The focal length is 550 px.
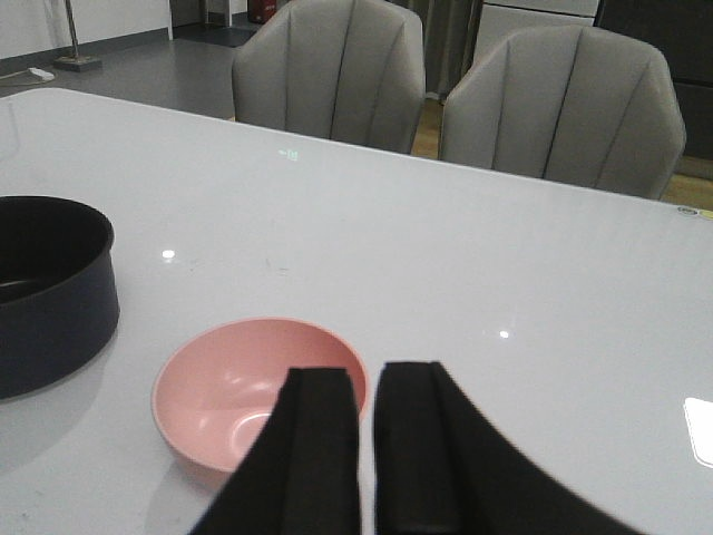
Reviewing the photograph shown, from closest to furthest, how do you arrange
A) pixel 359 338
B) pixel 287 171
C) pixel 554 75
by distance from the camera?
pixel 359 338 < pixel 287 171 < pixel 554 75

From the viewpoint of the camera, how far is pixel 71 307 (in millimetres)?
392

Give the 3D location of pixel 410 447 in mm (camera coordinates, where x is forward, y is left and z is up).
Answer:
(90, -9, -31)

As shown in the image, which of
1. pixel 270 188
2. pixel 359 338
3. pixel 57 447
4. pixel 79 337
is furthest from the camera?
pixel 270 188

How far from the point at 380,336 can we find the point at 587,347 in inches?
7.42

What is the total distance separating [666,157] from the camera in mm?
1056

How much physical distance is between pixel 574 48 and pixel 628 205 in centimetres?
56.5

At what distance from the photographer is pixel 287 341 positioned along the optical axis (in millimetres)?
411

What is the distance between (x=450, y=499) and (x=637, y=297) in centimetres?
57.2

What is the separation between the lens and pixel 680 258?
2.153 feet

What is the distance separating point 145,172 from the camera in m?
0.763

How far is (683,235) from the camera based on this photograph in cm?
70.5

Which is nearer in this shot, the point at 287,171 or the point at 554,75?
the point at 287,171

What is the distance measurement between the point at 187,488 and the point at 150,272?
25.8 centimetres

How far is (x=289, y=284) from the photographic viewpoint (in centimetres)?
55.2

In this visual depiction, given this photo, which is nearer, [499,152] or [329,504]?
[329,504]

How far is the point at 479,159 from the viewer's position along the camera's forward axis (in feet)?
4.050

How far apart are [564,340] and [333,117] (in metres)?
1.027

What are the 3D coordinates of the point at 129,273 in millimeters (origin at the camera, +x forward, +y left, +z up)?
(547, 222, -19)

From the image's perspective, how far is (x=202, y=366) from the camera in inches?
15.06

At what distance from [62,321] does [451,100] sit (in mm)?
964

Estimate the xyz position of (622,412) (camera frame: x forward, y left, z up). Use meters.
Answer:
(0.433, -0.210, -0.124)

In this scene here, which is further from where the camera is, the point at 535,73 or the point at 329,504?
the point at 535,73
